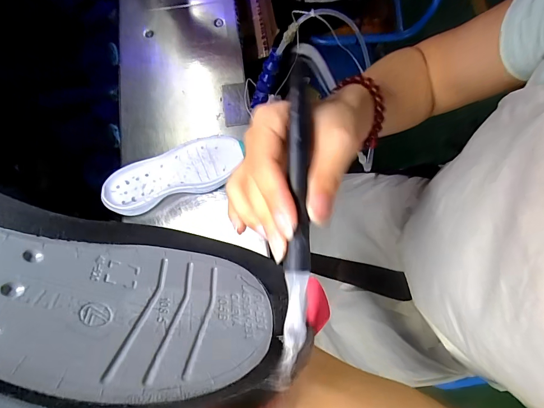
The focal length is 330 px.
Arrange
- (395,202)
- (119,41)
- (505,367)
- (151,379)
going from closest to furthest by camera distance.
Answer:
(151,379), (505,367), (395,202), (119,41)

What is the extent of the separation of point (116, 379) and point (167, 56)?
607 mm

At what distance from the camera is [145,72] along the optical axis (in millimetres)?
611

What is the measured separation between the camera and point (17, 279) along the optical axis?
148 mm

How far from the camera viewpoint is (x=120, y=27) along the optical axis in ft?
2.22

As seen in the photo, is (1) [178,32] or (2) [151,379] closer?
(2) [151,379]

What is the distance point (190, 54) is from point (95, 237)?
1.765 feet

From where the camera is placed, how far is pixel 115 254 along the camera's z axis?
0.19 m

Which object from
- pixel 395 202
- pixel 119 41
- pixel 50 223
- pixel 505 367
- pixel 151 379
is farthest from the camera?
pixel 119 41

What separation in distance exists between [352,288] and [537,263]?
0.866 ft

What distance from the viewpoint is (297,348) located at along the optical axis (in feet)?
0.51

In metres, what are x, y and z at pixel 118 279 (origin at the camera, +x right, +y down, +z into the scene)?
(-0.083, 0.041, 0.178)

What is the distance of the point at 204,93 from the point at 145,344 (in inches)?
20.95

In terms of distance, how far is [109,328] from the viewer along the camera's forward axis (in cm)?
15.5

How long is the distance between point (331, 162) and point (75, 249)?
0.479 feet

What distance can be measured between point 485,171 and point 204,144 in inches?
16.93

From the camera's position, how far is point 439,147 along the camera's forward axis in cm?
49.6

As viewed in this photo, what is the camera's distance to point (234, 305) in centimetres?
20.1

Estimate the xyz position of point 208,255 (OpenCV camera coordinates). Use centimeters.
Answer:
(-4.2, 3.4, 21.9)

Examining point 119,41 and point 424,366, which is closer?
point 424,366

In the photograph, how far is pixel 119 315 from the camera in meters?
0.16

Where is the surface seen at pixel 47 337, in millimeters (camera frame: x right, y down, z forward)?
(-93, 55, 137)

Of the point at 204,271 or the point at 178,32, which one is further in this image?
the point at 178,32
